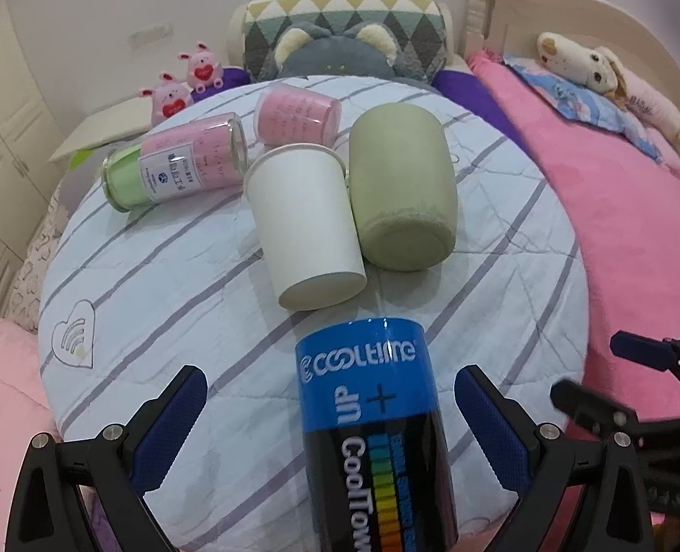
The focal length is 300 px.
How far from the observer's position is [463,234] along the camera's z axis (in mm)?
217

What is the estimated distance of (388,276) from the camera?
0.659ft

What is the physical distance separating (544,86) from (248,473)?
111.9cm

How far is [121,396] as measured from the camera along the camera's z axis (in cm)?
15.5

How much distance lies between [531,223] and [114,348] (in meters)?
0.351

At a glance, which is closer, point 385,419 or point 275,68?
point 385,419

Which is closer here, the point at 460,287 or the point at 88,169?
the point at 460,287

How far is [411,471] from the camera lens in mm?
91

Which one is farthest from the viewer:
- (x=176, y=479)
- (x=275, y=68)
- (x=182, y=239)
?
(x=275, y=68)

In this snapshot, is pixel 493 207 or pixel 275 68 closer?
pixel 493 207

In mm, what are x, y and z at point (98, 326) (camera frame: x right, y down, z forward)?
(-191, 40, 181)

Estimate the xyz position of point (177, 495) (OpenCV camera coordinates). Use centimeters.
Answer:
(-9.6, 13.2, 12.5)

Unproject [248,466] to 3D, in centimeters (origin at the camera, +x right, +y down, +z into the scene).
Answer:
(-5.0, 10.7, 13.9)

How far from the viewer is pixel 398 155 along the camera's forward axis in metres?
0.171

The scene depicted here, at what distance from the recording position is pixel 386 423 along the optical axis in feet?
0.329

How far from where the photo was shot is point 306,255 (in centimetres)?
15.5

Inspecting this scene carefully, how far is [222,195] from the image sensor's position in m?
0.249

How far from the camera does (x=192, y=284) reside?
202mm

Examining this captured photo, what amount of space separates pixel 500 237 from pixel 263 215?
0.178m

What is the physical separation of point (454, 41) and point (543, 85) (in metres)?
0.387

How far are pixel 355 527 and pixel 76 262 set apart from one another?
1.047 feet

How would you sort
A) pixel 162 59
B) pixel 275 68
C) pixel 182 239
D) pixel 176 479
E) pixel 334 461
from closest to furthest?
1. pixel 334 461
2. pixel 176 479
3. pixel 182 239
4. pixel 275 68
5. pixel 162 59

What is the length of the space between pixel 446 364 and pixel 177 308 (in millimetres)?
183
